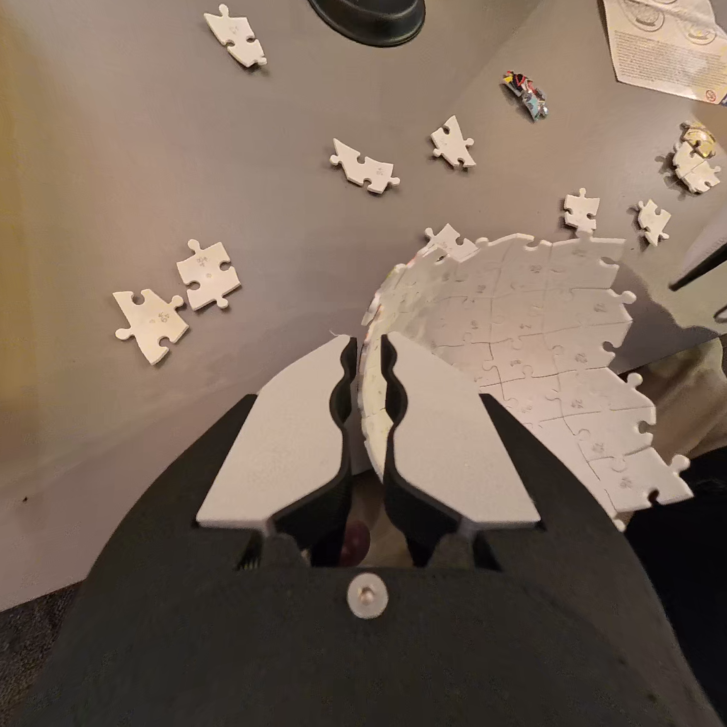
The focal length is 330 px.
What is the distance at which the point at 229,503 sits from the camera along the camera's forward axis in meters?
0.07

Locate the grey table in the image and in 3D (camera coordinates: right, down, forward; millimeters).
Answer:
[101,160], at (-140, -109, 182)

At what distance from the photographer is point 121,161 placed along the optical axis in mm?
184

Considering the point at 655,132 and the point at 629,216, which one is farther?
the point at 655,132

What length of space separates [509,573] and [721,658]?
0.17 metres

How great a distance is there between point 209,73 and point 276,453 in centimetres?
24.7

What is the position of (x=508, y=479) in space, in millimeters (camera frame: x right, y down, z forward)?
(31, 25, 70)

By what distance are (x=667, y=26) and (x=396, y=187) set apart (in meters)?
0.35

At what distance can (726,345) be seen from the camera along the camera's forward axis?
1236mm

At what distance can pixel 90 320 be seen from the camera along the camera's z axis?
0.17 meters

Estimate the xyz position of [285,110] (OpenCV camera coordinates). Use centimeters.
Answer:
(-4.9, -15.9, 21.2)

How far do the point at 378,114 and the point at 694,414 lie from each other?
324 millimetres

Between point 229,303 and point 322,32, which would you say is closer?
point 229,303

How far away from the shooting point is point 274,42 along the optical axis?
220mm

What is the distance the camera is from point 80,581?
0.15m

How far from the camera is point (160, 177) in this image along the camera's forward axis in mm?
187

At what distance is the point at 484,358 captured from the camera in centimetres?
17.9

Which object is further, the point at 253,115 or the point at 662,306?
the point at 662,306
